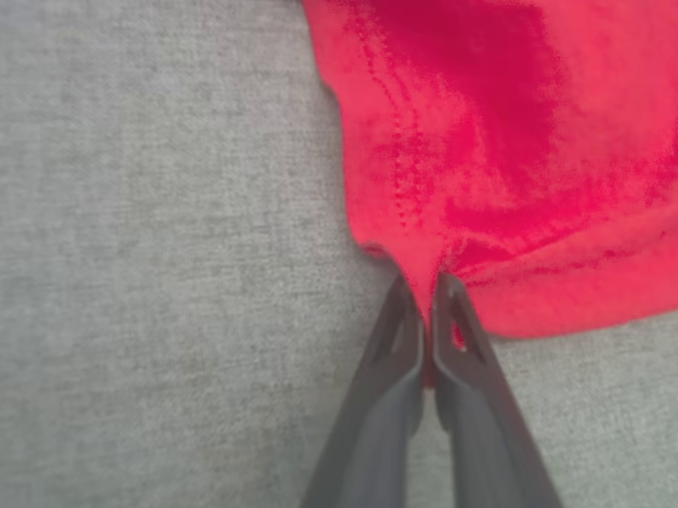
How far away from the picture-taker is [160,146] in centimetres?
11.1

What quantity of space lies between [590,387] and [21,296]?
0.12 m

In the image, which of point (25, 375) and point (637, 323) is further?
point (637, 323)

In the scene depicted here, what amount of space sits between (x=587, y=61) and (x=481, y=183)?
37 millimetres

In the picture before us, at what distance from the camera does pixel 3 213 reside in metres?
0.10

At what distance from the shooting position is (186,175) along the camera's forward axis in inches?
4.34

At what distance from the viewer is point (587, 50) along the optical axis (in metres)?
0.10

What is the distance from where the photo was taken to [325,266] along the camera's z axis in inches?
4.31

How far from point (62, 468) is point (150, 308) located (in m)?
0.03

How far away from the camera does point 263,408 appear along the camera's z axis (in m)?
0.10

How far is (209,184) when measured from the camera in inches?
4.35

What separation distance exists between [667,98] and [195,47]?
114mm

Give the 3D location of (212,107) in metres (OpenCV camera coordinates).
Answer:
(-0.027, -0.032, 0.115)

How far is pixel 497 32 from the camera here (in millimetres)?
106

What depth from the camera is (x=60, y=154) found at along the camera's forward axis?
10.8 centimetres

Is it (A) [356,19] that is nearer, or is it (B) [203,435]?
(B) [203,435]

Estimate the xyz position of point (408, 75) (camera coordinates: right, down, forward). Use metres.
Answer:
(0.017, -0.043, 0.117)

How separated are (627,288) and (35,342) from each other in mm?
127

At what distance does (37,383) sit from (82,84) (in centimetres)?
6.1

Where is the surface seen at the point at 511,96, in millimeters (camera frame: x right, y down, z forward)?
(40, -37, 110)
